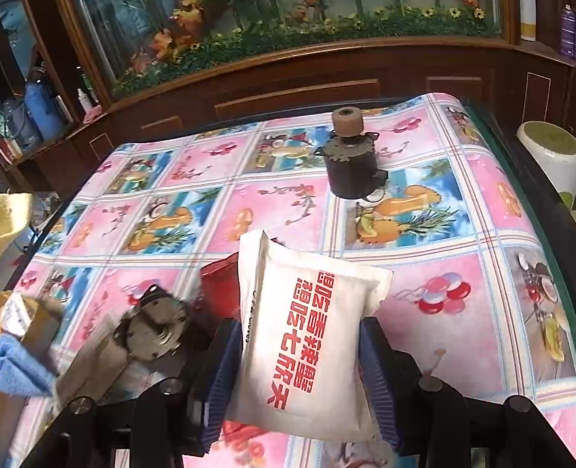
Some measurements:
Distance between point (516,255) and point (496,30) please
(Unit: meters) No need to be exact. Tell me briefly.

Roughly 1.13 m in a straight line.

Distance between point (113,352) and point (453,396) please
(Unit: meters) No need to be exact. Tell me briefly.

Roughly 0.29 m in a straight line.

Distance between point (266,80) and point (477,383) please
(Unit: meters) No need to be exact. Tell me briefly.

Roughly 1.17 m in a straight line.

I'd like the distance from the camera to point (113,352). (Unit: meters) No need to be exact. Answer in a sentence.

It's about 0.26 m away.

Would point (477,383) be more than 0.072 m from the camera in this shot? Reply YES or NO.

YES.

Looking at this photo, is point (332,201) farther from the camera than point (266,80)? Reply YES or NO.

NO.

Depth estimate for point (453,396), please. (Unit: meters) No need to be exact. Answer in a sentence.

It's 0.07 m away.

